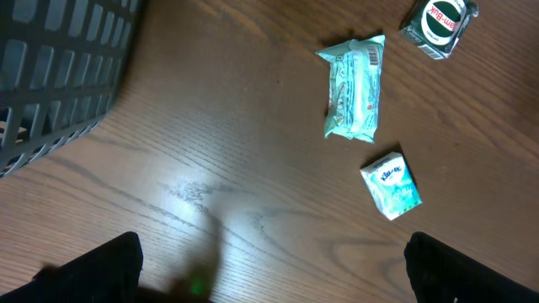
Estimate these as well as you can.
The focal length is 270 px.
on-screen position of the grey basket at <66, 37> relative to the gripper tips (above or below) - above
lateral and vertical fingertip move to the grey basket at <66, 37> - 128 millimetres left, 62 millimetres up
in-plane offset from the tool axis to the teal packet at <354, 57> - 91 millimetres right, 34 millimetres up
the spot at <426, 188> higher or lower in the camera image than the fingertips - higher
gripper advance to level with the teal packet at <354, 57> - 244 millimetres
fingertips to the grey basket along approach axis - 112 millimetres
